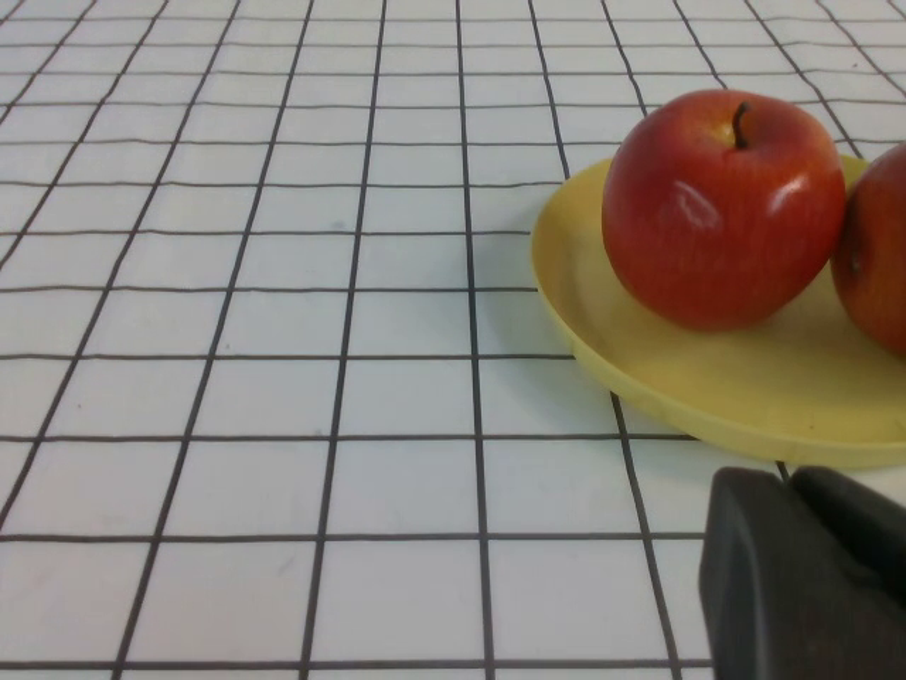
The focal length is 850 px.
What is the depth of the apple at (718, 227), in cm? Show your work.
Actual size ≈ 8.1 cm
Edges: (700, 329), (743, 92)
Size in the image = √((743 - 700)² + (329 - 92)²) = 241 px
Depth = focal length × actual size / size in the image = 850 × 8.1 / 241 = 28.6 cm
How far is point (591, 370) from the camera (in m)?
0.29
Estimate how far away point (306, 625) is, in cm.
23.2
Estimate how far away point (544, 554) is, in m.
0.25
